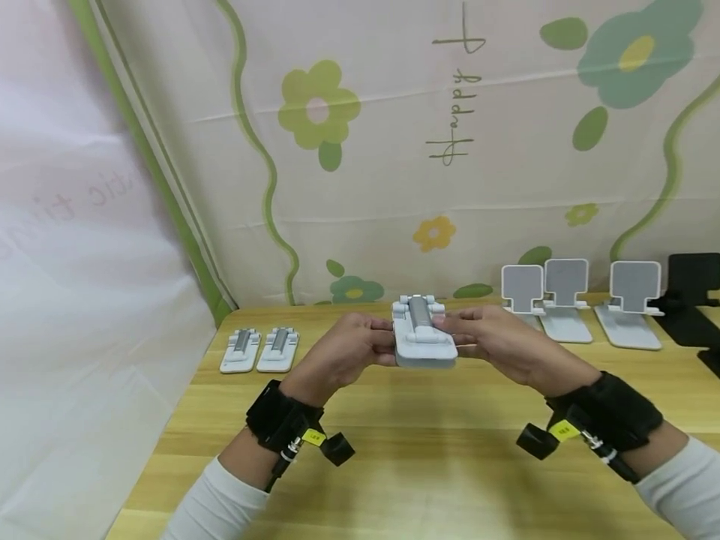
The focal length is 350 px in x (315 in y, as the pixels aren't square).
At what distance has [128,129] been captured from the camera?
501mm

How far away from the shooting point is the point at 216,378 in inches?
24.83

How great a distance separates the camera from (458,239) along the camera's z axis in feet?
2.236

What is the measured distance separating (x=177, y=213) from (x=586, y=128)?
2.220 ft

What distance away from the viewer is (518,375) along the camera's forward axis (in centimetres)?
37.2

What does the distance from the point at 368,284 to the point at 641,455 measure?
0.509 m

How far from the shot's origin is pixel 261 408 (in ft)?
1.170

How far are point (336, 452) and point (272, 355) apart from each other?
339 mm

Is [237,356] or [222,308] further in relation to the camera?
[222,308]

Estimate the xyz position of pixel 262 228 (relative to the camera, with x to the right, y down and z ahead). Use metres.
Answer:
(-0.195, -0.091, 0.675)

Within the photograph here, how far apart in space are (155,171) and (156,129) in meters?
0.082

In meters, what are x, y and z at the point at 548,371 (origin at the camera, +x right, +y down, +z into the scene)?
(0.172, 0.104, 0.345)

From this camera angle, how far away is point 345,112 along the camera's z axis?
525 mm

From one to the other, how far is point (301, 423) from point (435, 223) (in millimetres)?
452

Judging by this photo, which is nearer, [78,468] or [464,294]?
[78,468]

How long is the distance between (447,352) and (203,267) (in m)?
0.541

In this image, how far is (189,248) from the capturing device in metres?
0.654

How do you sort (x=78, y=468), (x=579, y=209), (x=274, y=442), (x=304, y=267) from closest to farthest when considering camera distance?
(x=274, y=442) → (x=78, y=468) → (x=579, y=209) → (x=304, y=267)

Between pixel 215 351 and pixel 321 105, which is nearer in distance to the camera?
pixel 321 105

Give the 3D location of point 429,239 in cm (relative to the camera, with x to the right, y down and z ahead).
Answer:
(12.8, -6.4, 68.0)

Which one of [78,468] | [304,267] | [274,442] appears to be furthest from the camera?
[304,267]

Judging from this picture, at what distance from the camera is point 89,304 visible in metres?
0.413

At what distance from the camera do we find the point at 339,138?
1.795ft
